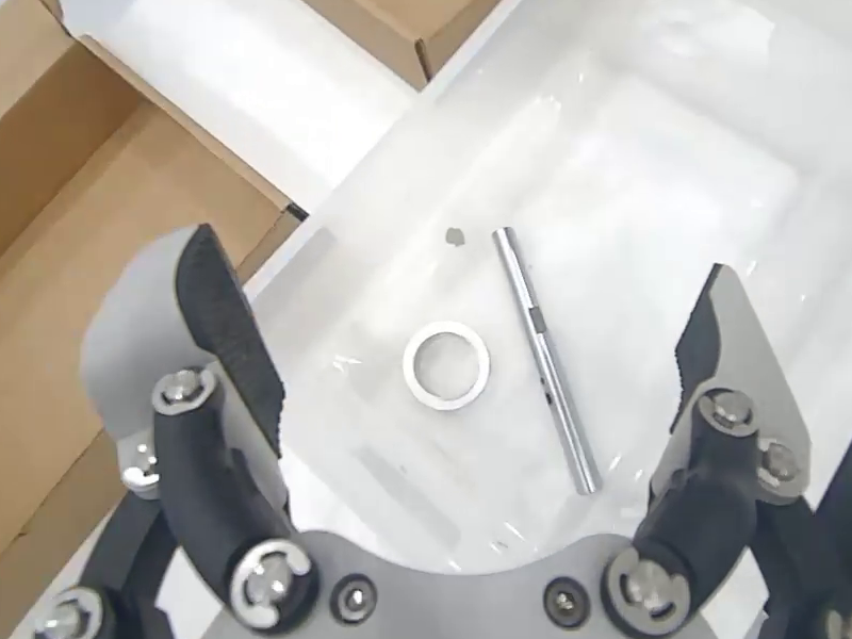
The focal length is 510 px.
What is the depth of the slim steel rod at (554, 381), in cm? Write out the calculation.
Real size ≈ 15.7 cm
Opposite edges: (504, 227), (591, 493)
Size in the image = √((591 − 504)² + (493 − 227)²) = 280 px
Depth = focal length × real size / size in the image = 510 × 15.7 / 280 = 28.6 cm
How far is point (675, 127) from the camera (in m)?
0.326
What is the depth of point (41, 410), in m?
0.326
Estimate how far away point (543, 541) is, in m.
0.269
